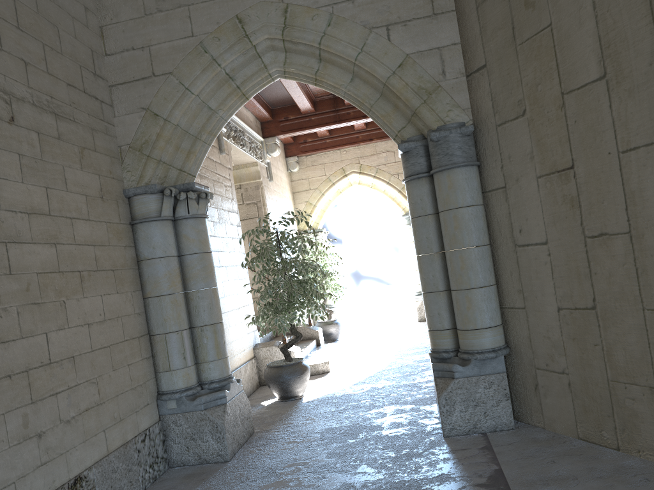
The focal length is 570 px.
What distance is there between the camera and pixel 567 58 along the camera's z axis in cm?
260

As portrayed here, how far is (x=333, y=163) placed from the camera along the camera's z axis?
9.14 meters

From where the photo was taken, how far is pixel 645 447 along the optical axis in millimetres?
2516

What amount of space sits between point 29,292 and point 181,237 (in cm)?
122

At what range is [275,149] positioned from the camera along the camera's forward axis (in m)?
7.60

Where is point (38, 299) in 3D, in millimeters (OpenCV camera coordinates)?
(-1287, 126, 2520)

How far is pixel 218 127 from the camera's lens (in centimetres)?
364

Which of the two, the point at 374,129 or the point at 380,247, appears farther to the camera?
the point at 380,247

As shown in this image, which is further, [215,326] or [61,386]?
[215,326]

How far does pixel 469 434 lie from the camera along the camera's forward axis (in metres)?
3.23

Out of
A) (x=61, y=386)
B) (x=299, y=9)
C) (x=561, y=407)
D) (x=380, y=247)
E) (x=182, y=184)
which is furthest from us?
(x=380, y=247)

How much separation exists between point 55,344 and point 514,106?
2558 mm

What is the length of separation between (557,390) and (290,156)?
6.83 metres

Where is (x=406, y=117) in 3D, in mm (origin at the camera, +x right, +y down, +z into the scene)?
(477, -925, 3391)

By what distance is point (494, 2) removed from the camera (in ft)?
9.83

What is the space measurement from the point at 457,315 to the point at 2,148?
2448 mm

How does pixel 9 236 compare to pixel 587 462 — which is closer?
pixel 9 236

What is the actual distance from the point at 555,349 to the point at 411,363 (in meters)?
2.77

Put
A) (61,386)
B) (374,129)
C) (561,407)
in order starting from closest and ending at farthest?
(61,386), (561,407), (374,129)

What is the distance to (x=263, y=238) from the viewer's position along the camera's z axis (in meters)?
7.24

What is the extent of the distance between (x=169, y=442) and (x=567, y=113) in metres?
2.87

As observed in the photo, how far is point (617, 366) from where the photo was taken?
2592 millimetres

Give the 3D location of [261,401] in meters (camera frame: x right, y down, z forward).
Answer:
(-0.57, 1.14, 4.96)
